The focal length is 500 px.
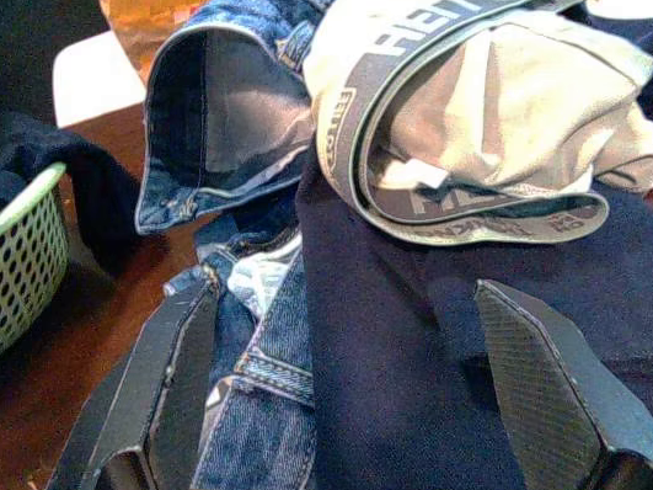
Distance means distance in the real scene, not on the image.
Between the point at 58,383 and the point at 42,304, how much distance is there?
2.69 inches

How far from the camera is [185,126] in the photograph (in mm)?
318

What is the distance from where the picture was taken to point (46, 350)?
1.037 ft

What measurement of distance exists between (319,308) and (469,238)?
62 mm

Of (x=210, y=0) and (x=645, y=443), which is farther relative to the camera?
(x=210, y=0)

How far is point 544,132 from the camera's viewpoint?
16.7cm

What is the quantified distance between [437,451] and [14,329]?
27.9 centimetres

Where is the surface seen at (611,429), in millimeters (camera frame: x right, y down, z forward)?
(38, 25, 69)

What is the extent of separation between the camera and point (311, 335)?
0.189m

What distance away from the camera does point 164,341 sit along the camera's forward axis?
8.3 centimetres

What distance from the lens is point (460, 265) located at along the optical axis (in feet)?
0.636

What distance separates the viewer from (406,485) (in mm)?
158

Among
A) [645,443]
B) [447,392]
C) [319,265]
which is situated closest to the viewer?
[645,443]

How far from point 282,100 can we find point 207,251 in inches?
4.10

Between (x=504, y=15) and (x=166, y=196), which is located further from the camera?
(x=166, y=196)

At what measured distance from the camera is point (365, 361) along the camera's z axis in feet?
0.589

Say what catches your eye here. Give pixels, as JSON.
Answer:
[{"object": "dark blue cloth", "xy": [455, 355]}]

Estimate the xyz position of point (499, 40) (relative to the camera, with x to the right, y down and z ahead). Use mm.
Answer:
(63, -75, 181)
